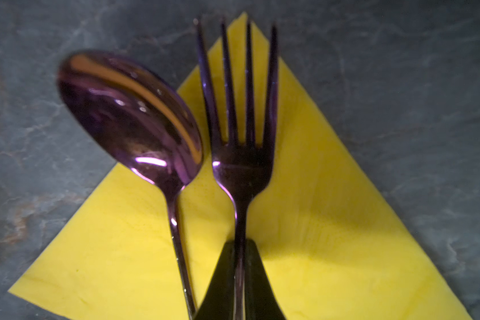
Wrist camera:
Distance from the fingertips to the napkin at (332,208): 4.9 cm.
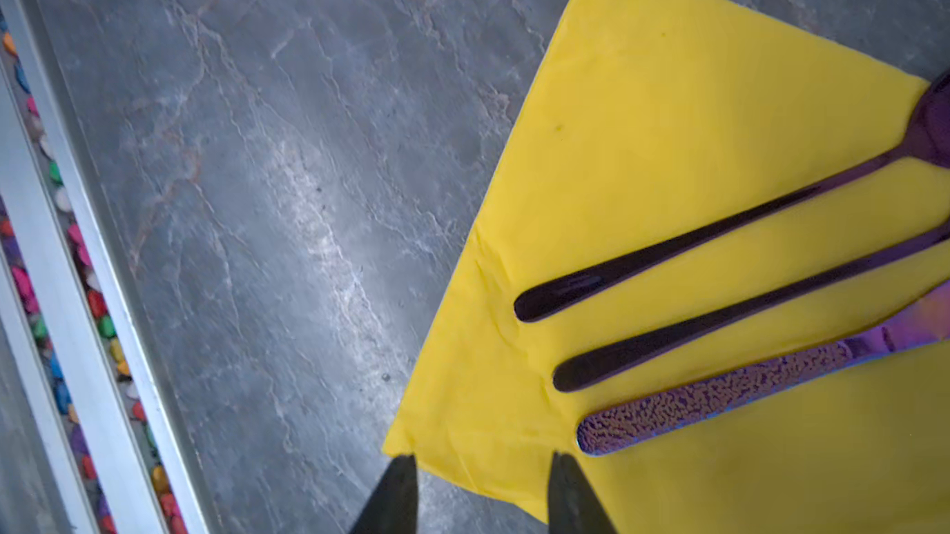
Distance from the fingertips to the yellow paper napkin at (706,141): 14.4 cm.
